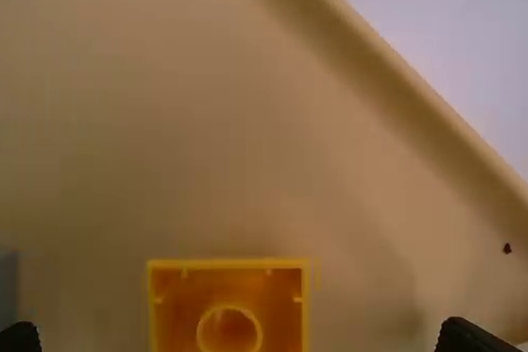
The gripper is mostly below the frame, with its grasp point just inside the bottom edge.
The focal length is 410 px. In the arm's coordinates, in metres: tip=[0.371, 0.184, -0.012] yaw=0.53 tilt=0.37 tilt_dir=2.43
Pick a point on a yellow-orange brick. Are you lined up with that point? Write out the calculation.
Yellow-orange brick: at (229, 349)
Where the gripper would land: (240, 343)
Error right in the picture ≈ -0.002 m
Error up in the picture ≈ 0.001 m
Picture right, in the arm's axes = (cos(yaw), sin(yaw)) = (cos(0.53), sin(0.53)) = (0.863, 0.506)
Picture up, in the arm's axes = (-sin(yaw), cos(yaw)) = (-0.506, 0.863)
Move = error right · picture right + error up · picture up = -0.002 · (0.863, 0.506) + 0.001 · (-0.506, 0.863) = (-0.002, 0.000) m
Target = tip + move = (0.371, 0.184) + (-0.002, 0.000) = (0.369, 0.184) m
Distance to move = √((-0.002)² + 0.000²) = 0.002 m
Lined up (within 0.02 m)? 0.002 < 0.02, so yes
